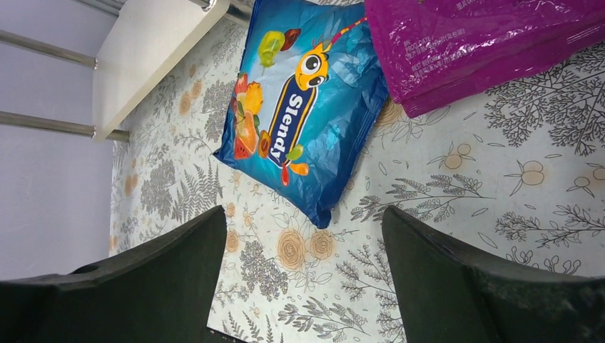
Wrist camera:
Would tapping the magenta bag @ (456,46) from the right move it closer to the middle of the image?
yes
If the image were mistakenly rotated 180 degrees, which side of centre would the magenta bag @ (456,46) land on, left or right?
left
